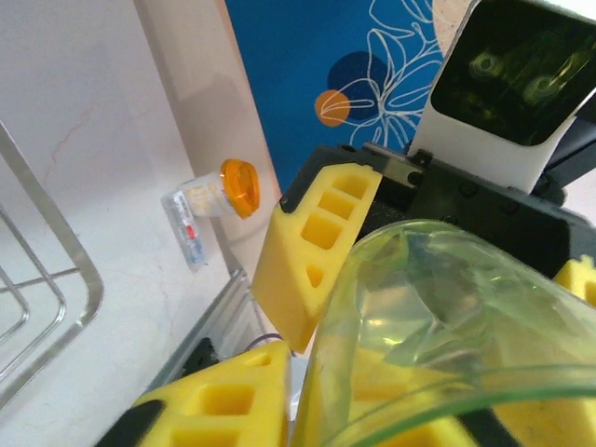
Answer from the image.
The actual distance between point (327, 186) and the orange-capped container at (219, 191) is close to 45.6 centimetres.
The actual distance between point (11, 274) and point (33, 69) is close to 21.5 centimetres.
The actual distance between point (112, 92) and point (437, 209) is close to 48.5 centimetres.
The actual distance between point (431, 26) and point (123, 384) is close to 66.1 centimetres.
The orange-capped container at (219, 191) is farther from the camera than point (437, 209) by 41.1 centimetres.
